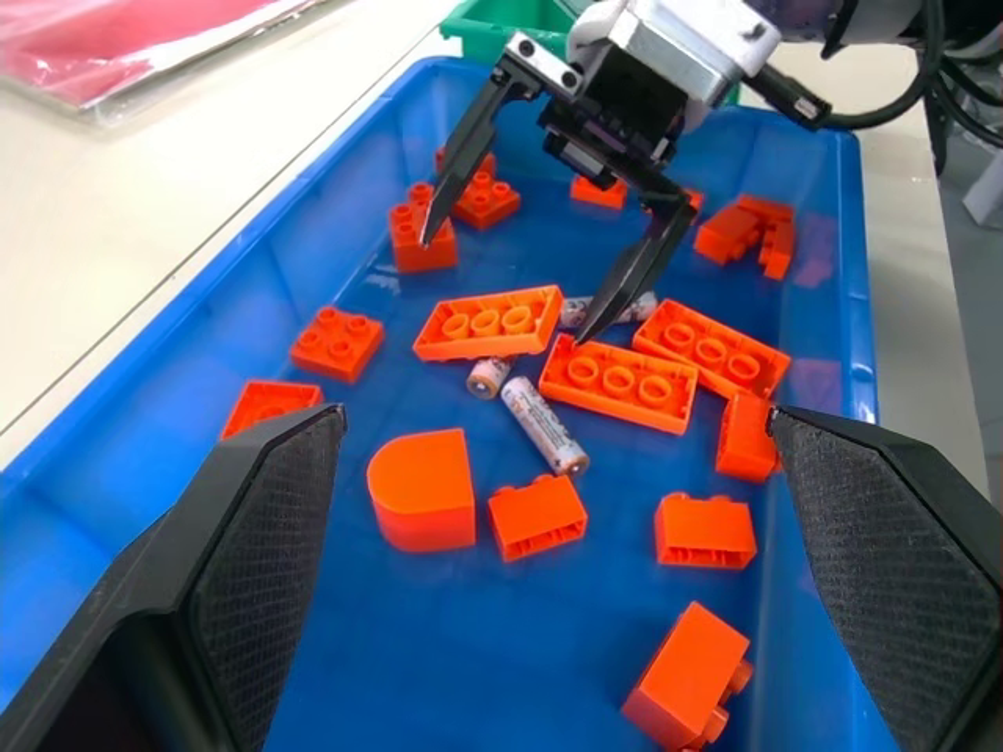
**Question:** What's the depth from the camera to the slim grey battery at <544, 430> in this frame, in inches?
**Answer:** 8.9 in.

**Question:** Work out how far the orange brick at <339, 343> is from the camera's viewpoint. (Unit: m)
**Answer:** 0.251 m.

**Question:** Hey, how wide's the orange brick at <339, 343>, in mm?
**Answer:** 30 mm.

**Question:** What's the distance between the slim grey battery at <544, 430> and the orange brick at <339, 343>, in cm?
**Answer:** 9.1 cm.

